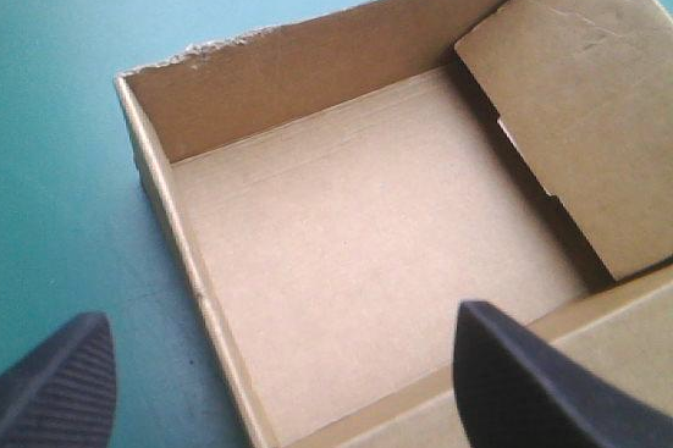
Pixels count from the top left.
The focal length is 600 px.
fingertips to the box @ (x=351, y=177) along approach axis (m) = 0.267
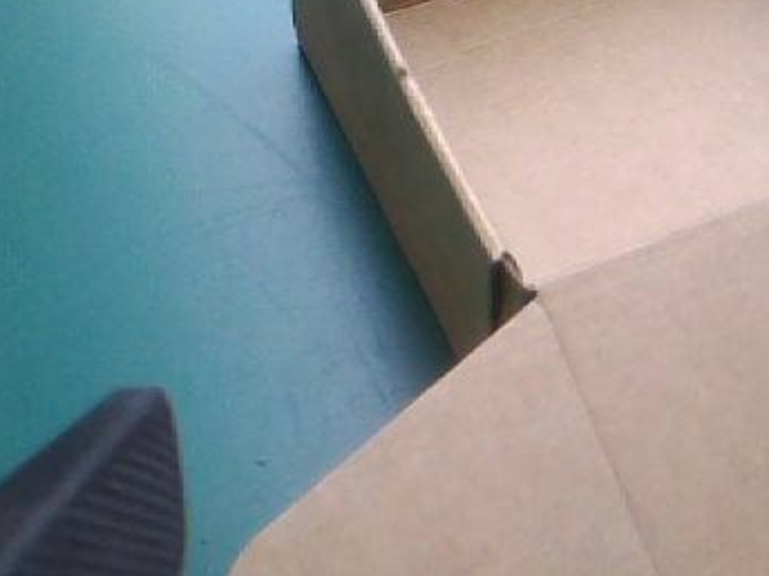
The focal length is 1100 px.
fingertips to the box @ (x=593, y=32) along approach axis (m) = 0.351
